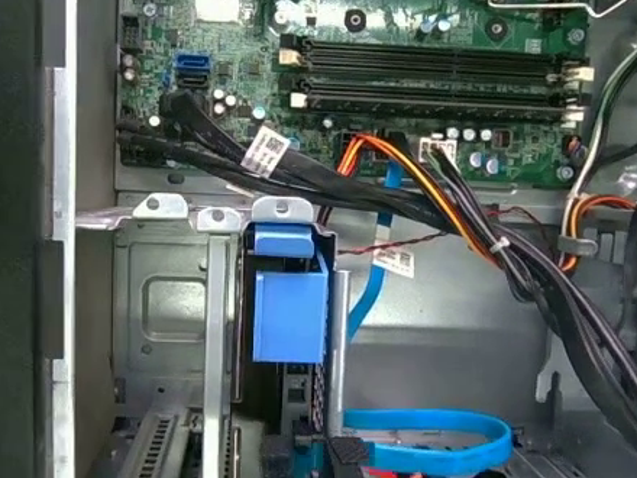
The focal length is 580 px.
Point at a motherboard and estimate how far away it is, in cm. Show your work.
Position in the image: (323, 16)
Endpoints: (120, 21), (586, 40)
Span in the image = √((586 - 120)² + (40 - 21)²) = 466 px
Actual span ≈ 24.5 cm
Depth = focal length · actual span / span in the image = 580 · 24.5 / 466 = 30.5 cm
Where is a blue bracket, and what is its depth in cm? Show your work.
Position in the image: (291, 300)
Endpoints: (289, 361), (291, 225)
Span in the image = √((291 - 289)² + (361 - 225)²) = 136 px
Actual span ≈ 4.0 cm
Depth = focal length · actual span / span in the image = 580 · 4.0 / 136 = 17.1 cm
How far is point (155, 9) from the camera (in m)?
0.292
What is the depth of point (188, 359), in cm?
32.2
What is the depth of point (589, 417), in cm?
30.0
